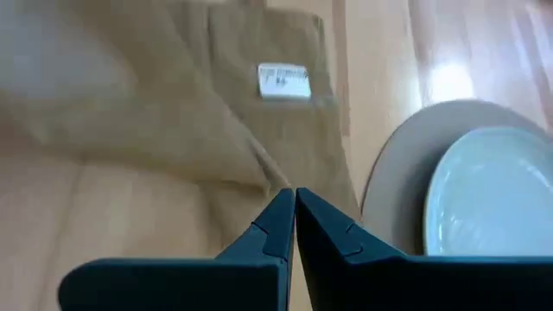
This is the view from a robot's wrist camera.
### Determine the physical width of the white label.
0.050 meters

